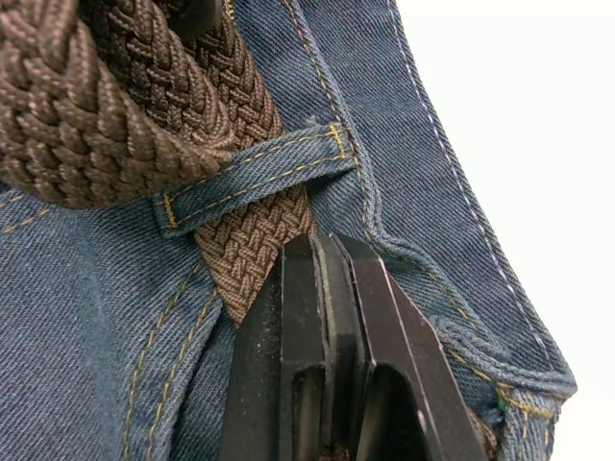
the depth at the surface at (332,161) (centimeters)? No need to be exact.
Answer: ~10 centimeters
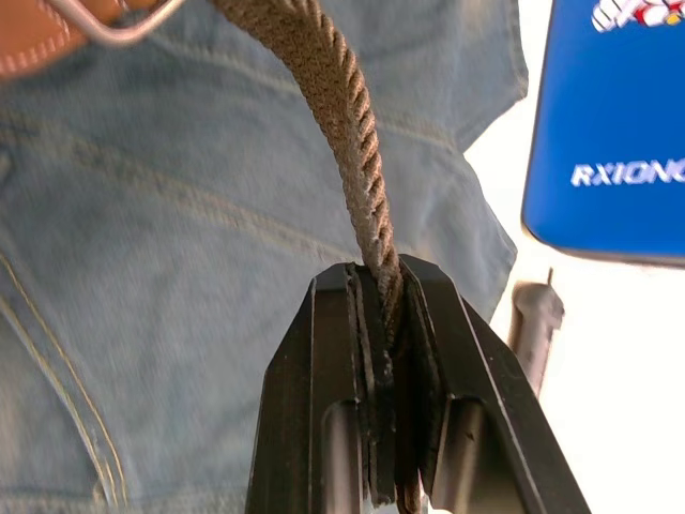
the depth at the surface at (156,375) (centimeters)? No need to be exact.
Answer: ~19 centimeters
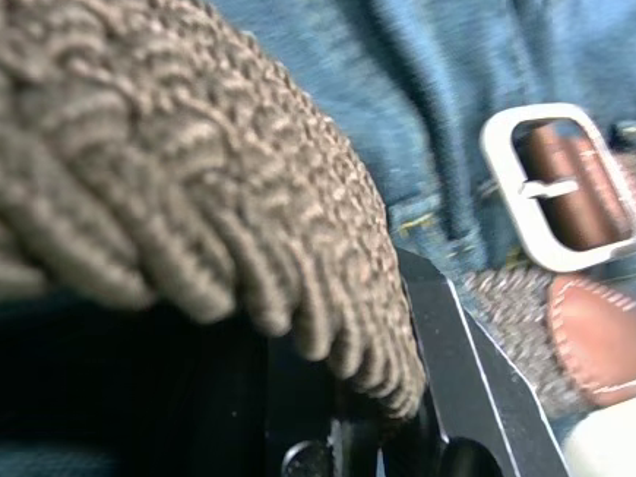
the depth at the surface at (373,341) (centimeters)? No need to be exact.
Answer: ~5 centimeters
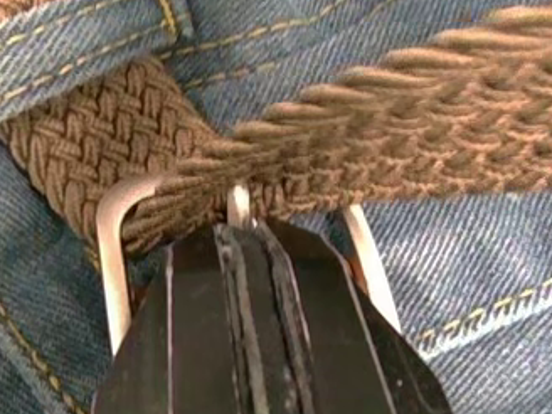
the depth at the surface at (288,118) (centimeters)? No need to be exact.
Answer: ~7 centimeters
